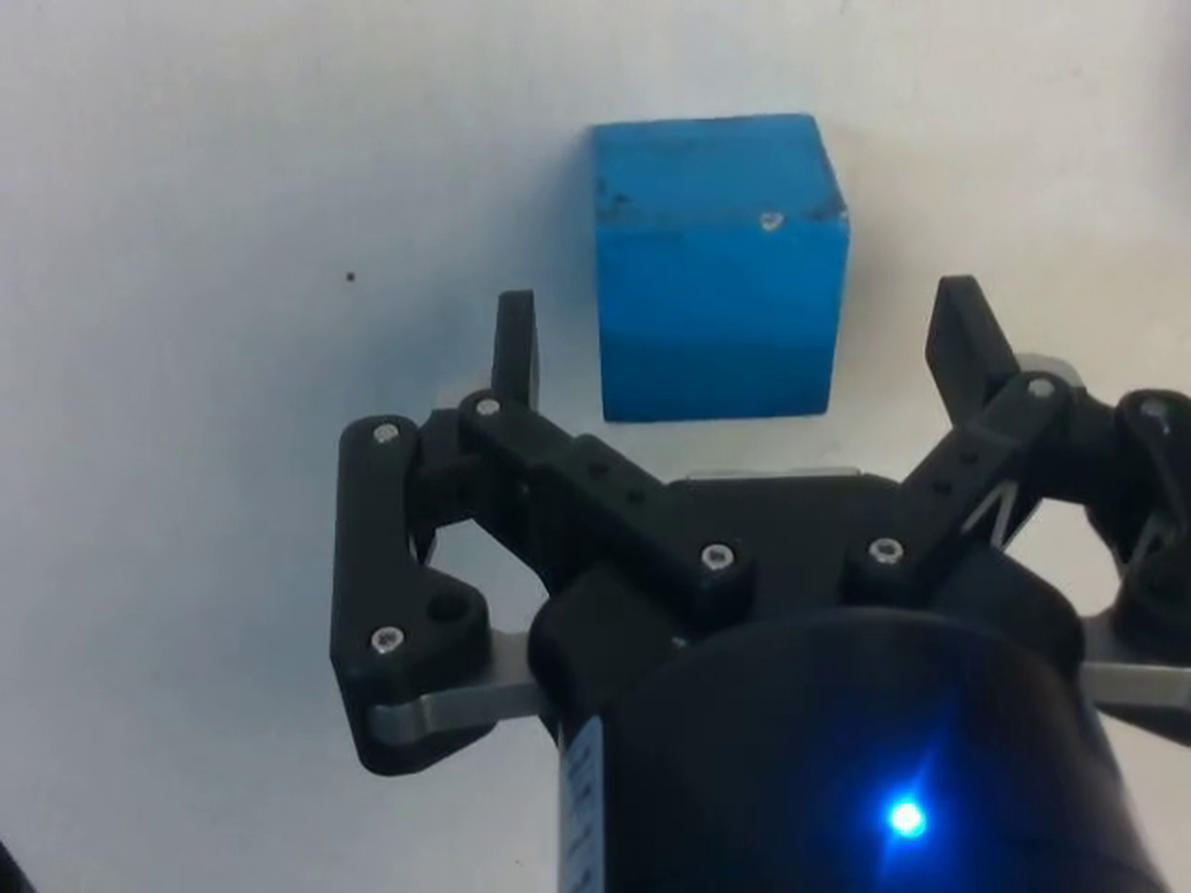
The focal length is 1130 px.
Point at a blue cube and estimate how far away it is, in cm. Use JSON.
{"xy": [721, 214], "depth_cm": 22.2}
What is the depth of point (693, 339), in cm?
23.5
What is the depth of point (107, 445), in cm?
32.0
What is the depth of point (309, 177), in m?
0.266
